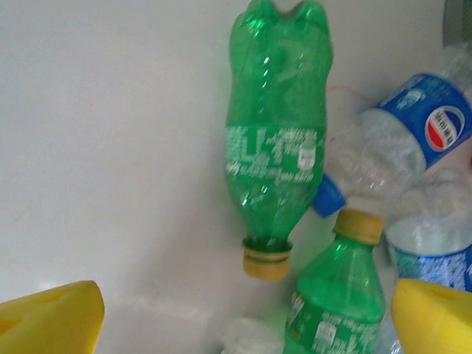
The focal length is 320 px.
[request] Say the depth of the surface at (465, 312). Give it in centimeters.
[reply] About 6.8 cm
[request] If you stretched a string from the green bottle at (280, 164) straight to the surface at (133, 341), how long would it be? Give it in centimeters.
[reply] About 16.7 cm
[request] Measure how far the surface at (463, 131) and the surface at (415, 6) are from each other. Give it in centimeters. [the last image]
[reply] About 11.0 cm
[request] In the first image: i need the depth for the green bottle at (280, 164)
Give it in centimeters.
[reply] About 16.7 cm
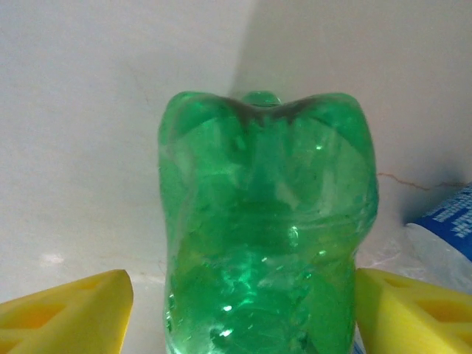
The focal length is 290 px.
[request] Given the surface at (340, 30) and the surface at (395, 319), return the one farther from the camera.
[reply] The surface at (340, 30)
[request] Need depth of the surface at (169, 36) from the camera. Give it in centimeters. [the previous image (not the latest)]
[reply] About 20.1 cm
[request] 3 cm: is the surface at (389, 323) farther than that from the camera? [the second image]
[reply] Yes
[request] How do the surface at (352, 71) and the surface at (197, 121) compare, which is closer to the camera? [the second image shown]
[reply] The surface at (197, 121)
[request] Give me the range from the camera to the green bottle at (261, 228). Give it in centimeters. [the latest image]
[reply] About 6.9 cm
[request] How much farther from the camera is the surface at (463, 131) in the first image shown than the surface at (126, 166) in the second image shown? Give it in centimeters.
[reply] 9.1 cm
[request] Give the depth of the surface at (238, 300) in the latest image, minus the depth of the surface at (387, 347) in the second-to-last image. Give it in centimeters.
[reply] -13.2 cm
